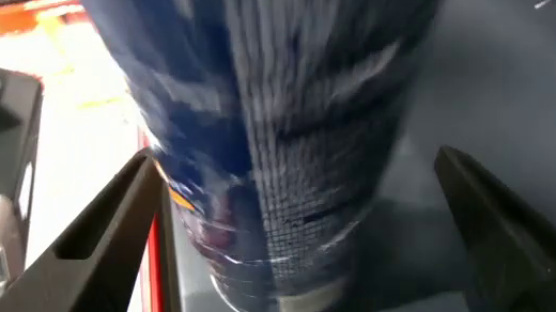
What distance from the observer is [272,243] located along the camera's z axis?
0.315ft

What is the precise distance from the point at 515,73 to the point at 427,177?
11.5 centimetres

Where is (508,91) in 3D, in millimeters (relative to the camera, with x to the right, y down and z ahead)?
(154, -43, 233)

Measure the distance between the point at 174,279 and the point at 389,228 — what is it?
112 mm

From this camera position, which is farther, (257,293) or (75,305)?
(257,293)

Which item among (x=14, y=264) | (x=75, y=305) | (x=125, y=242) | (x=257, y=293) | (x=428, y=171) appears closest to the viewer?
(x=75, y=305)

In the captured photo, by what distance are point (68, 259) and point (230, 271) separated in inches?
2.02

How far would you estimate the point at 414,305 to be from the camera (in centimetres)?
15.8

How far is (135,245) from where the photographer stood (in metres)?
0.095

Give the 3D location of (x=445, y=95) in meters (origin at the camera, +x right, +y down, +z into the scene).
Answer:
(0.113, -0.041, 0.236)

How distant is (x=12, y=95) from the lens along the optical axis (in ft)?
1.302

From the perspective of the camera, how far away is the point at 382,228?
18.3cm

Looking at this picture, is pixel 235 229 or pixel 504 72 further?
pixel 504 72

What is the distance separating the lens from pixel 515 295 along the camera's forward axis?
0.080 m

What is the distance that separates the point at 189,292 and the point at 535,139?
0.215 meters

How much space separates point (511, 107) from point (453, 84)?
0.038 m

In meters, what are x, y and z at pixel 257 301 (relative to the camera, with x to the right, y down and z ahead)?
(-0.008, 0.055, 0.130)

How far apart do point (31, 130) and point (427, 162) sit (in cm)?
40.7

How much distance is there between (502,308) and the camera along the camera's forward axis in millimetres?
85

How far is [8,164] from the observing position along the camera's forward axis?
34.6cm

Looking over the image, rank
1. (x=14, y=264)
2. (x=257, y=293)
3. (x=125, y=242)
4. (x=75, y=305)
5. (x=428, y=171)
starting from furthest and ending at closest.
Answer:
(x=14, y=264), (x=428, y=171), (x=257, y=293), (x=125, y=242), (x=75, y=305)

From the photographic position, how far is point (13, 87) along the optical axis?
40.3cm

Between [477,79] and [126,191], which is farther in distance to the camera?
[477,79]
